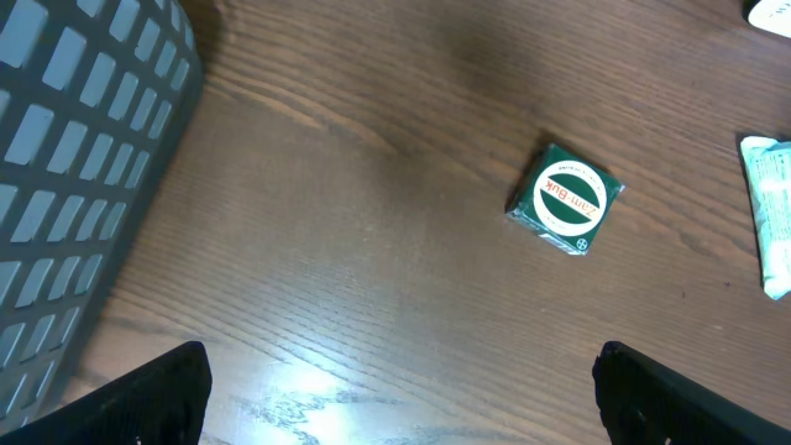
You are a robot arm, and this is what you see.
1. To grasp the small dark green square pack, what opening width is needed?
64 millimeters
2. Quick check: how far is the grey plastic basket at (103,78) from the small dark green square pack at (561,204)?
293 millimeters
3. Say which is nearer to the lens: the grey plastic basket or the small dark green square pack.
The grey plastic basket
